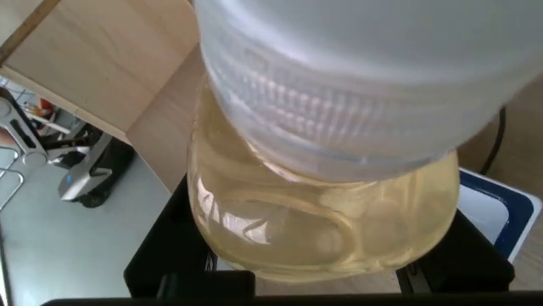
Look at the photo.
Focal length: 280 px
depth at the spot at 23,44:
18.6 in
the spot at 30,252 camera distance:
75.0 in
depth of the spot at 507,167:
11.1 in
